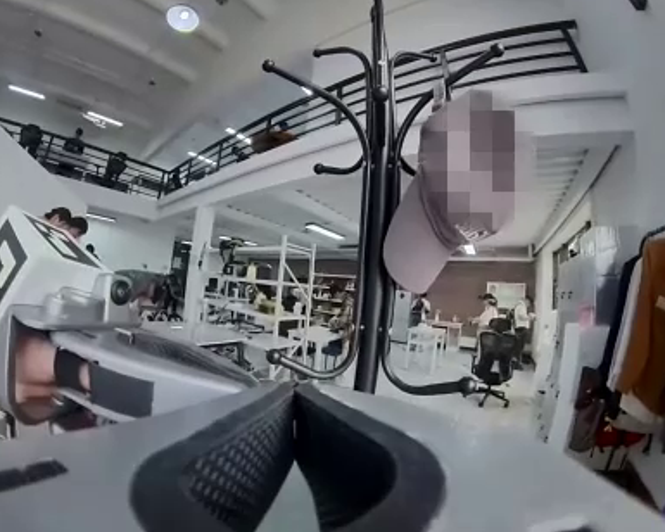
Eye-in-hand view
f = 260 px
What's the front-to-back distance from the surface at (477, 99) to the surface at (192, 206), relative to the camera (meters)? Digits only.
4.05
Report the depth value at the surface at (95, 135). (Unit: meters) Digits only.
5.96
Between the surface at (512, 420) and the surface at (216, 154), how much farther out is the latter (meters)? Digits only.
1.94
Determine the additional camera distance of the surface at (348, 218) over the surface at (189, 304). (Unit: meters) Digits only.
1.12
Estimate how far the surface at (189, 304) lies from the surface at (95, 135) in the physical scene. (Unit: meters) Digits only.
7.53
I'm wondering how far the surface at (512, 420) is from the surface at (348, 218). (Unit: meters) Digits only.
4.17
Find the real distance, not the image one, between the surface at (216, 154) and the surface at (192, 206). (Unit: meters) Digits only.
1.18
